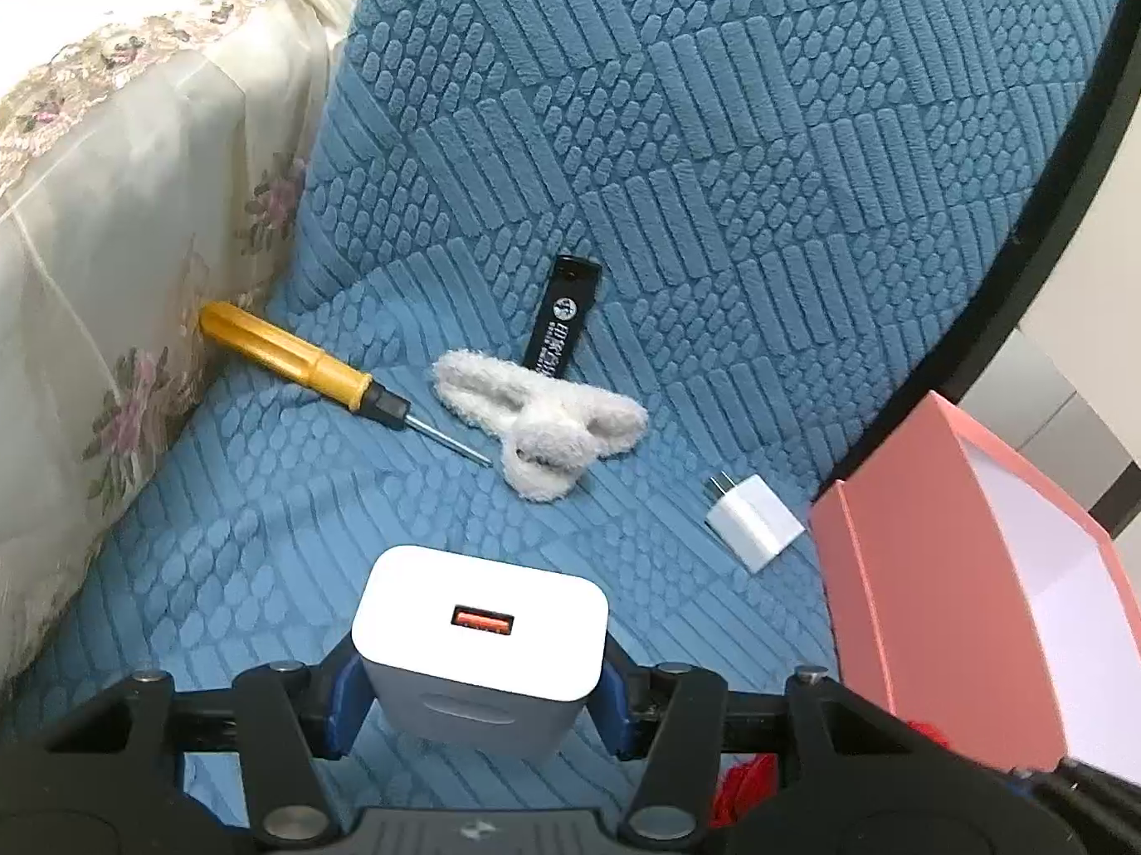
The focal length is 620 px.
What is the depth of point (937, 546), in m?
0.252
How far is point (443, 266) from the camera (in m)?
0.315
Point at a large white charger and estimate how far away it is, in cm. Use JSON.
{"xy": [475, 652], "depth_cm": 11.5}
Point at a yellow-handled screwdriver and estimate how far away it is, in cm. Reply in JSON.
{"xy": [231, 326], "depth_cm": 27.6}
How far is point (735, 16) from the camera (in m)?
0.197
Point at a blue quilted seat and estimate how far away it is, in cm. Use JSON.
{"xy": [793, 168], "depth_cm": 24.5}
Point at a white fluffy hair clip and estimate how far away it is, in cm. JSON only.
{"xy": [553, 427], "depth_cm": 28.2}
